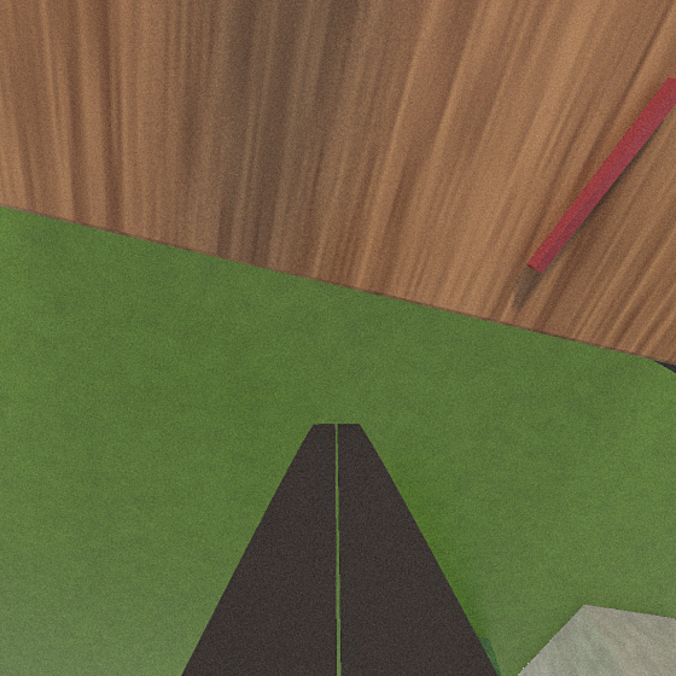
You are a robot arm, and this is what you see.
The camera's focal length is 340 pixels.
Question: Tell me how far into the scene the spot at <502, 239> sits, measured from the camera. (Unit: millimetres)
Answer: 140 mm

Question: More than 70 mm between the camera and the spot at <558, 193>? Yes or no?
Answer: yes

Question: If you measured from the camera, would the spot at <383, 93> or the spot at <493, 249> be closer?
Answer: the spot at <383, 93>

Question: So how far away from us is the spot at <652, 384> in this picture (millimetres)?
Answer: 1044 mm

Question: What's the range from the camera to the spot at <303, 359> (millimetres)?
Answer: 1008 mm

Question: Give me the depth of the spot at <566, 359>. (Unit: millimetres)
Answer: 1007 mm

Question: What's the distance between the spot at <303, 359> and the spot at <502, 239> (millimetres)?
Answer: 891 mm

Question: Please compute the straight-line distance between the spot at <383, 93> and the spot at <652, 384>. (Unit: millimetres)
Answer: 1346 mm

